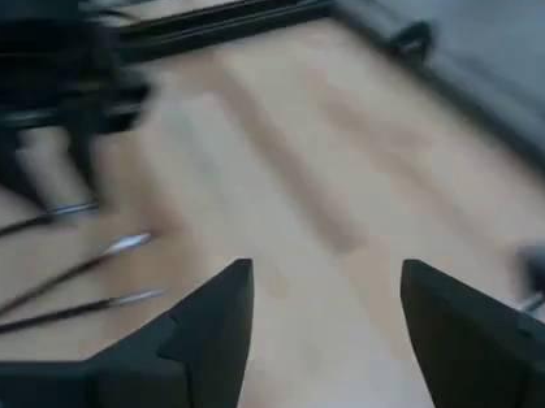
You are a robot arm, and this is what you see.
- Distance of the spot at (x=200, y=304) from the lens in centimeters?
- 7.8 cm, roughly.
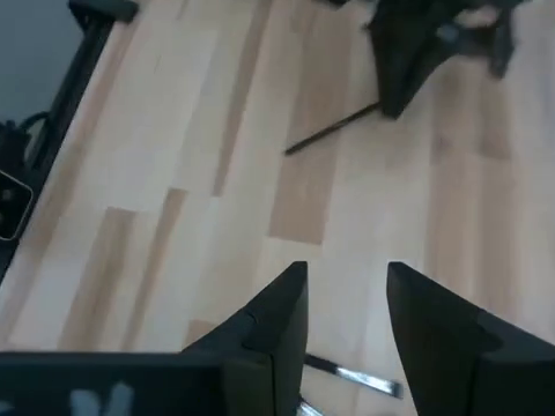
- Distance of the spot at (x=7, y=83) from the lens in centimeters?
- 34.4 cm, roughly.
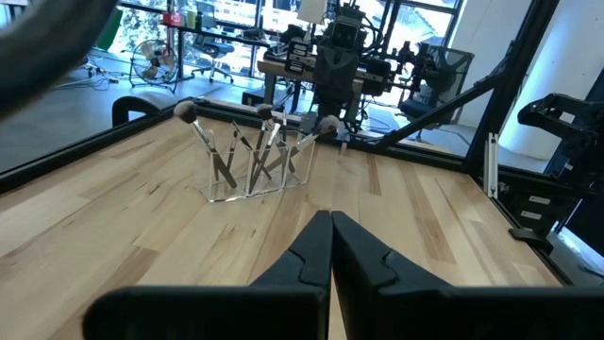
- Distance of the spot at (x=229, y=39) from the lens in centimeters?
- 389.9 cm, roughly.
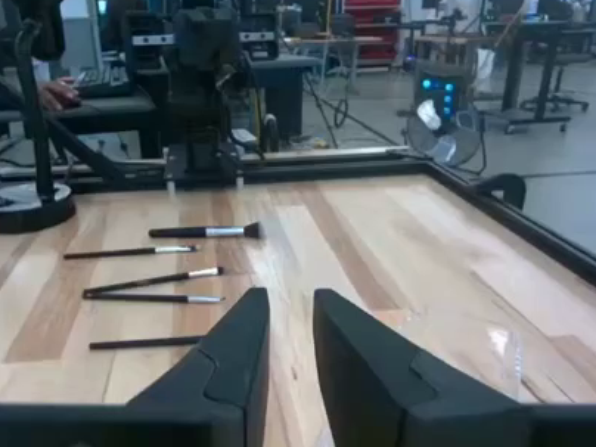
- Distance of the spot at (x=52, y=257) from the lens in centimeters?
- 51.2 cm, roughly.
